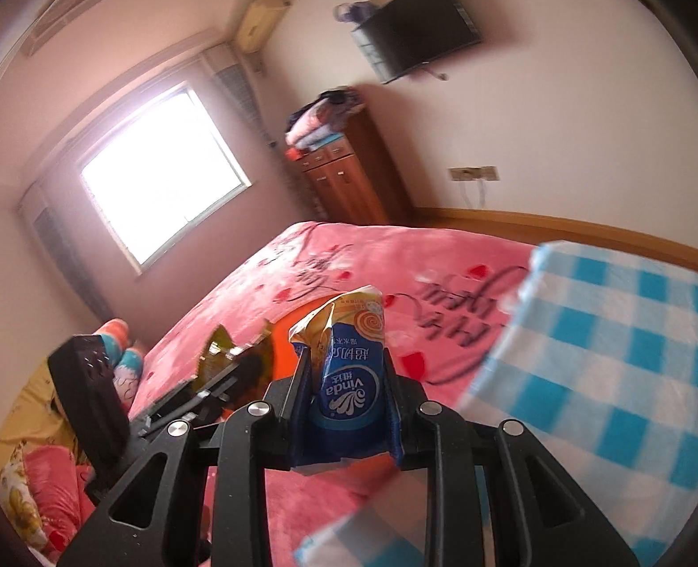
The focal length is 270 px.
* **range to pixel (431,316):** 1.8 ft.
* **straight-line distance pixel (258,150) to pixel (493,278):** 8.5 ft.
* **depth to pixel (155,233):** 7.0 ft.
